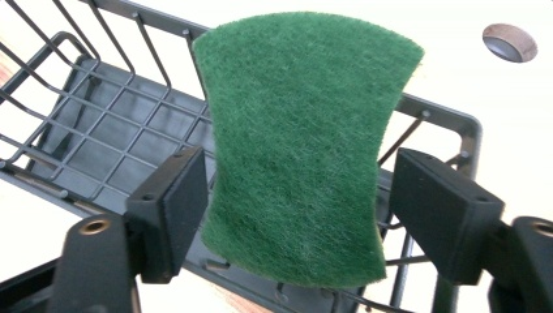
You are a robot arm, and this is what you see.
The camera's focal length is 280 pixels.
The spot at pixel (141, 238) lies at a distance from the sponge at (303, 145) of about 5.0 cm.
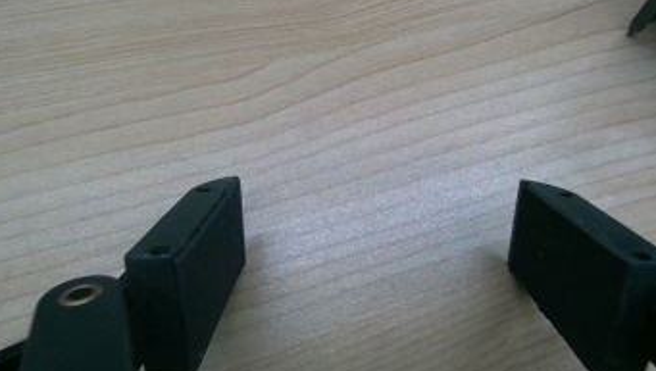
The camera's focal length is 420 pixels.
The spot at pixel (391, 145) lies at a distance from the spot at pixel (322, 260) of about 4.1 cm.
